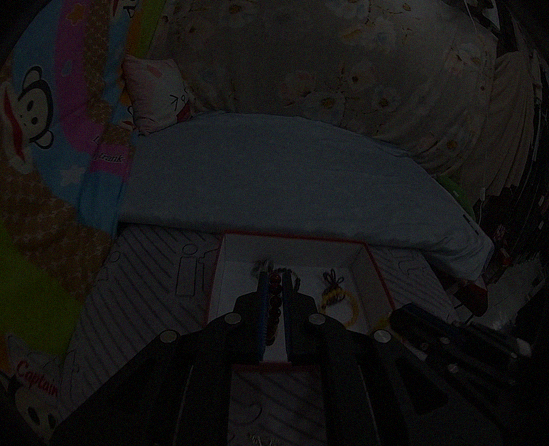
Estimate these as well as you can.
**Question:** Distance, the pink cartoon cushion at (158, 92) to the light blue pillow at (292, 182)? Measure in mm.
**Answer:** Between the pink cartoon cushion at (158, 92) and the light blue pillow at (292, 182), the distance is 635 millimeters.

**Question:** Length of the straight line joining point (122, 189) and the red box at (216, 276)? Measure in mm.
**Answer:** The red box at (216, 276) lies at a distance from point (122, 189) of about 300 millimeters.

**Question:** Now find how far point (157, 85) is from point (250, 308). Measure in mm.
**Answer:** Between point (250, 308) and point (157, 85), the distance is 864 millimeters.

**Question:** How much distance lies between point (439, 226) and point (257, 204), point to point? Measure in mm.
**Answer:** The distance separating point (439, 226) and point (257, 204) is roughly 531 millimeters.

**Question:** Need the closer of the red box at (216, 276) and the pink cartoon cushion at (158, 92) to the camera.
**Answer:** Looking at the red box at (216, 276) and the pink cartoon cushion at (158, 92), the camera sits closer to the red box.

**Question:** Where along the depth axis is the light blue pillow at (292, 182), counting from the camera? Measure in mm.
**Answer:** The estimated depth of the light blue pillow at (292, 182) from the camera is 499 millimeters.

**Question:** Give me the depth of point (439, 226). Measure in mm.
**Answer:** The camera is separated from point (439, 226) by 490 millimeters.

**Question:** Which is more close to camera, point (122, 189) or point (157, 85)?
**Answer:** Of point (122, 189) and point (157, 85), the one in front from the camera's view is point (122, 189).

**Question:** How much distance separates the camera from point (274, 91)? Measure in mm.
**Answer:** Point (274, 91) appears at a camera distance of 878 millimeters.

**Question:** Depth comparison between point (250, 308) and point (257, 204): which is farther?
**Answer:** Depth comparison of point (250, 308) and point (257, 204): the farther is point (257, 204).

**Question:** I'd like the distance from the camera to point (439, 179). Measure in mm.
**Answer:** The distance between the lens and point (439, 179) is 899 millimeters.

